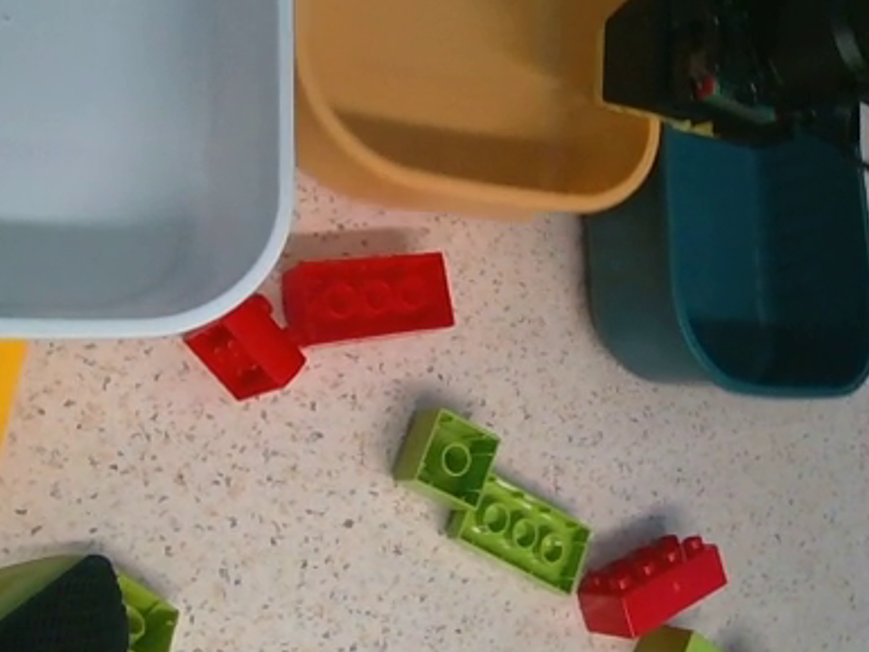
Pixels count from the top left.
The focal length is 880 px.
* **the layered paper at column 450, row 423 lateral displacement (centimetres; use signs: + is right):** no layered paper in this image
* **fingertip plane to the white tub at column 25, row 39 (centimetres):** 24.5
